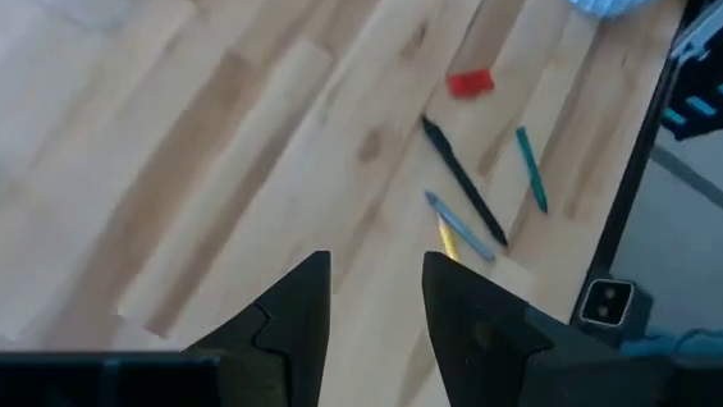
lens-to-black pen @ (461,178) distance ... 0.398 m
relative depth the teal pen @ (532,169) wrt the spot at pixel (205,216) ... 0.086 m
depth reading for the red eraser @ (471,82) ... 0.414 m
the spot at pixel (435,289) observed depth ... 0.094 m
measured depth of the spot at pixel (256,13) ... 0.370 m
